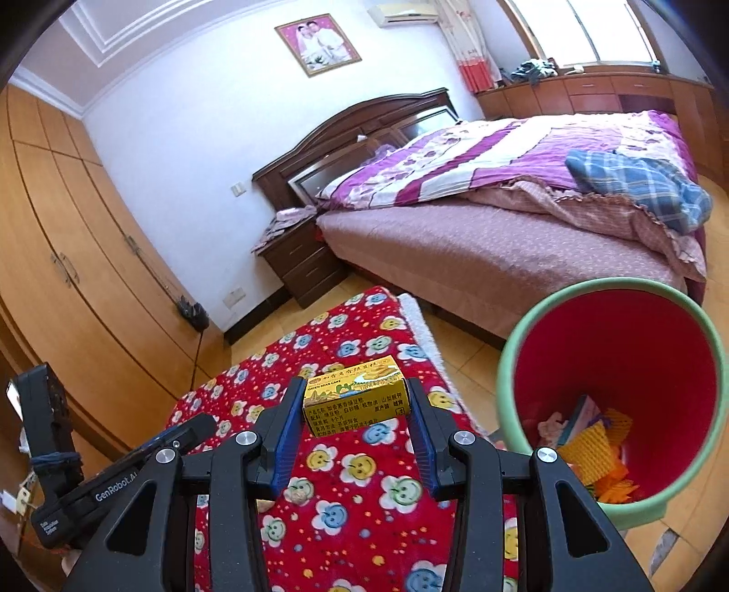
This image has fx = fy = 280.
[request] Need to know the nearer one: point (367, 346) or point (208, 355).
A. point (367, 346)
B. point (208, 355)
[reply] A.
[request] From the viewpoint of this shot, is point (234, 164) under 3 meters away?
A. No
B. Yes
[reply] B.
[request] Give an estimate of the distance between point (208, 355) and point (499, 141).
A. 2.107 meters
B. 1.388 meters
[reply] A.
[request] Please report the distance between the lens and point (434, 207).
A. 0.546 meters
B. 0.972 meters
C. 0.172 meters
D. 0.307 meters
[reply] B.
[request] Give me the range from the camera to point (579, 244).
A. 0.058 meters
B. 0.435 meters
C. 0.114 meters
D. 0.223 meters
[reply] B.
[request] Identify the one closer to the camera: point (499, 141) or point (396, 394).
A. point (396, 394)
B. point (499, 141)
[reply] A.
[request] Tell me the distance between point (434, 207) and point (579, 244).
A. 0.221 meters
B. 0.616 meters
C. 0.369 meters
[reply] B.
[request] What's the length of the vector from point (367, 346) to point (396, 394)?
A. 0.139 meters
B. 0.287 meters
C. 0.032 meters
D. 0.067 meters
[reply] B.
